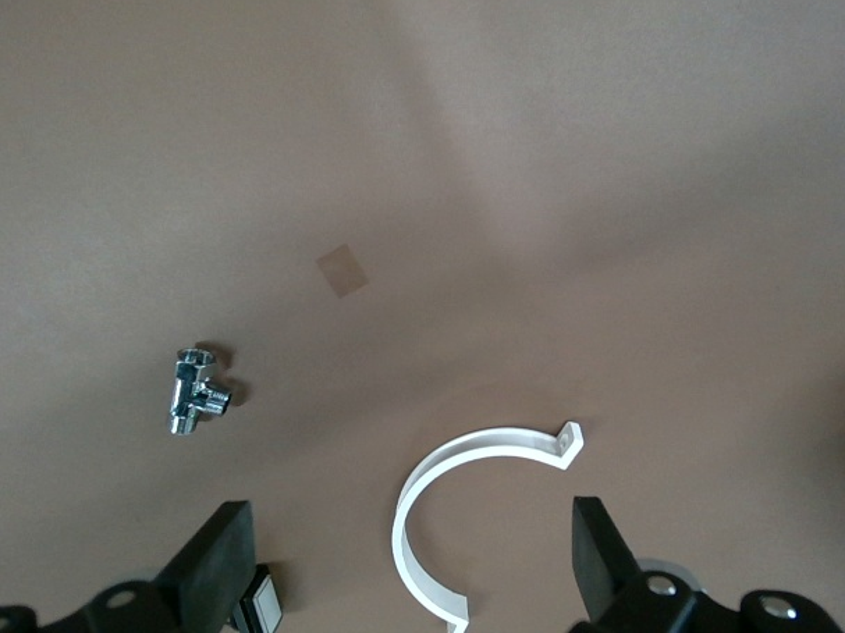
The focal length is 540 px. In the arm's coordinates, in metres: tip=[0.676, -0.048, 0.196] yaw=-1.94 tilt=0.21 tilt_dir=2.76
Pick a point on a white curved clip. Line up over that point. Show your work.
White curved clip: at (401, 525)
Going straight down, the gripper lands at: (434, 310)
Offset right in the picture ≈ -0.027 m
Offset up in the picture ≈ -0.154 m
Picture right, in the arm's axes = (cos(yaw), sin(yaw)) = (cos(-1.94), sin(-1.94)) = (-0.361, -0.933)
Picture up, in the arm's axes = (-sin(yaw), cos(yaw)) = (0.933, -0.361)
Move = offset right × picture right + offset up × picture up = -0.027 × (-0.361, -0.933) + (-0.154) × (0.933, -0.361) = (-0.134, 0.081) m
New position = tip + move = (0.676, -0.048) + (-0.134, 0.081) = (0.542, 0.033) m
Distance to move = √((-0.134)² + 0.081²) = 0.157 m
Lined up to begin with (within 0.02 m)? 0.157 ≥ 0.02, so no
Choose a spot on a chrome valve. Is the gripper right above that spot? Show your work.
Chrome valve: at (192, 390)
Going straight down, the gripper lands at: (434, 310)
Offset right in the picture ≈ -0.162 m
Offset up in the picture ≈ -0.048 m
Picture right, in the arm's axes = (cos(yaw), sin(yaw)) = (cos(-1.94), sin(-1.94)) = (-0.361, -0.933)
Picture up, in the arm's axes = (-sin(yaw), cos(yaw)) = (0.933, -0.361)
Move = offset right × picture right + offset up × picture up = -0.162 × (-0.361, -0.933) + (-0.048) × (0.933, -0.361) = (0.014, 0.168) m
New position = tip + move = (0.676, -0.048) + (0.014, 0.168) = (0.690, 0.120) m
Distance to move = √(0.014² + 0.168²) = 0.169 m
Lined up (within 0.02 m)? 0.169 ≥ 0.02, so no
